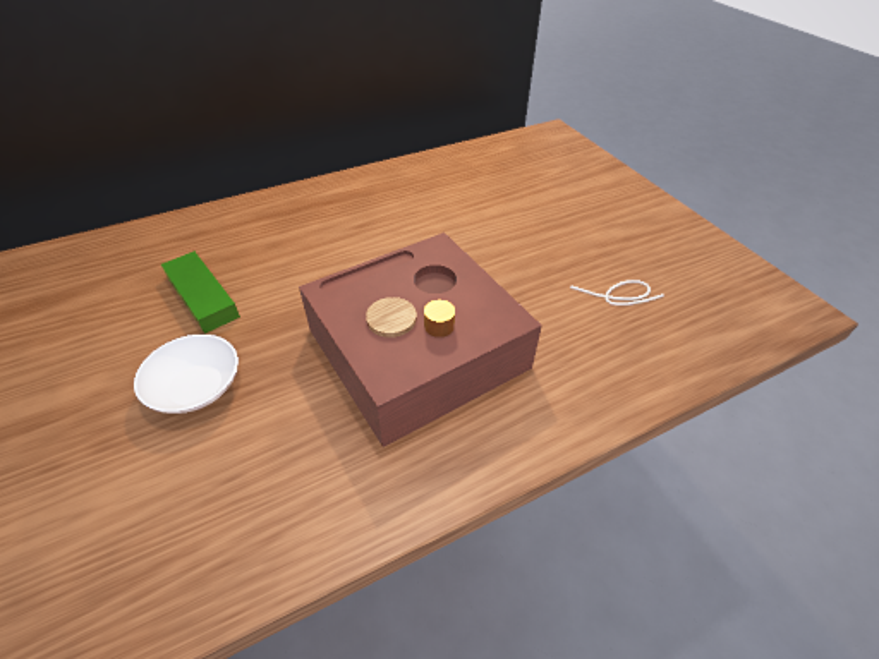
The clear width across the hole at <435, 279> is 4.6cm.
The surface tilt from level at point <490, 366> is 90°.
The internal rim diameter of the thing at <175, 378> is 9.1cm.
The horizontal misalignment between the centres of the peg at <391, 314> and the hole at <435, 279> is 7.3cm.
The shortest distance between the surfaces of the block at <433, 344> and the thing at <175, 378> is 8.1cm.
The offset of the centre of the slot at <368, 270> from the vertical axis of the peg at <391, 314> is 7.8cm.
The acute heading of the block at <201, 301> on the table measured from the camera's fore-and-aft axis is 40°.
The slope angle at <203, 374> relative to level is 1°.
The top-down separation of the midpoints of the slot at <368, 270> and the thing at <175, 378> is 20.2cm.
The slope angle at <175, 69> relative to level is 90°.
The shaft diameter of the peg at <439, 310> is 2.9cm.
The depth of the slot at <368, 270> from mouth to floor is 0.5cm.
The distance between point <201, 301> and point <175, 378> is 9.7cm.
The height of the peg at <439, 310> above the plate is 2.1cm.
